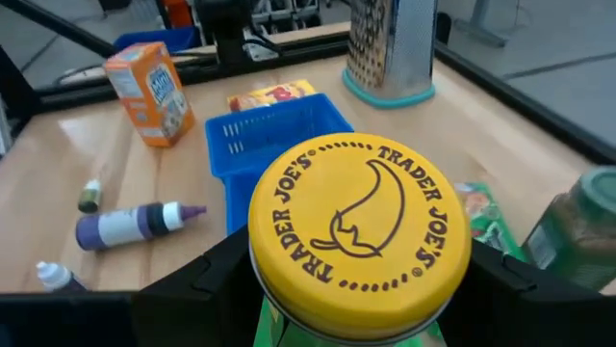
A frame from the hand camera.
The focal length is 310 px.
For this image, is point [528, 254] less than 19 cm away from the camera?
no
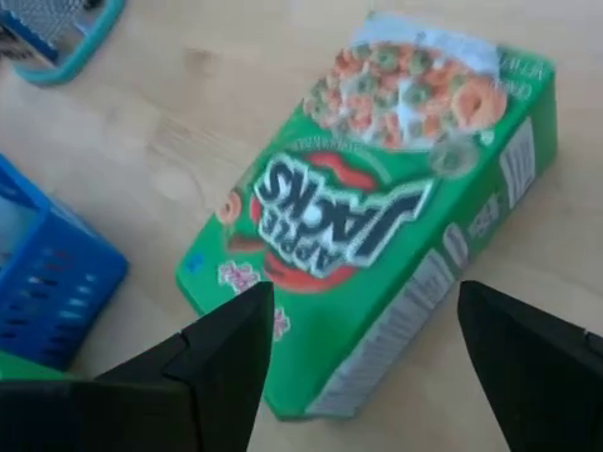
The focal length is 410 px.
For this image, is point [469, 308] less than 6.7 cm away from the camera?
no
